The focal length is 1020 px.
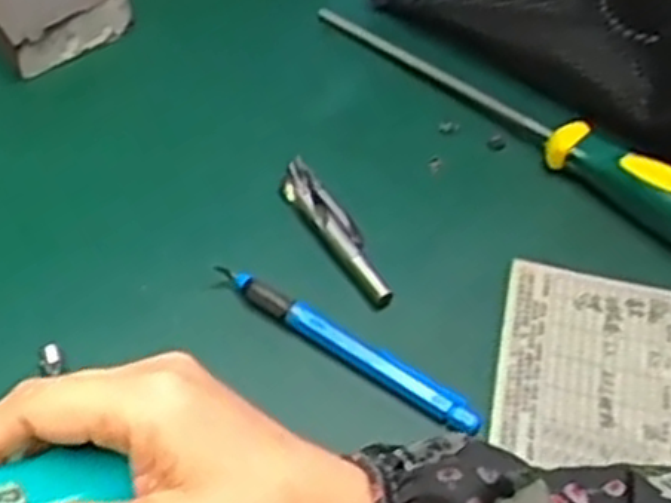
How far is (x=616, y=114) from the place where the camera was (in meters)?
0.531

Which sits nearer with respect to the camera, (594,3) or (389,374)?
(389,374)

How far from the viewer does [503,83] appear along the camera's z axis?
538mm

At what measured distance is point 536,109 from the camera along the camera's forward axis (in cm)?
52.8

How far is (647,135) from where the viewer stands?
20.75 inches

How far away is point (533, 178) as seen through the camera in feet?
1.674

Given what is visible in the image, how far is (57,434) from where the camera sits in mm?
289

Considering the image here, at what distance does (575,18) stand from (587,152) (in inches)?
3.18

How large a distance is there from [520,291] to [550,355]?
33 millimetres

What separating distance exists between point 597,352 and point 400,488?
0.168m

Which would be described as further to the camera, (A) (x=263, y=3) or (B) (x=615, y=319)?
(A) (x=263, y=3)

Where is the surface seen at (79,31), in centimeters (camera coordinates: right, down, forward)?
(-13.2, -11.3, 52.2)

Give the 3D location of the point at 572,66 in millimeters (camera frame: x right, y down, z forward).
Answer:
(116, -92, 527)

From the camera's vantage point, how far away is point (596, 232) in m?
0.504

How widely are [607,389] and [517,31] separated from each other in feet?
0.644

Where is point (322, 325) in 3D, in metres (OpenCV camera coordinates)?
(-0.005, 0.031, 0.425)

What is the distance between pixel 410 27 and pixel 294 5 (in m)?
0.065

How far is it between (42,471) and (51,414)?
0.81 inches

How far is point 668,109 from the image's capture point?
502 millimetres

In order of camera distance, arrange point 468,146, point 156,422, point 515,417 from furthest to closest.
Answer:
1. point 468,146
2. point 515,417
3. point 156,422

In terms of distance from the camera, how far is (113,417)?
286mm

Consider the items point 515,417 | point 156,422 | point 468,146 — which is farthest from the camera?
point 468,146

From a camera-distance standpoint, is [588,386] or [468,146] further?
[468,146]
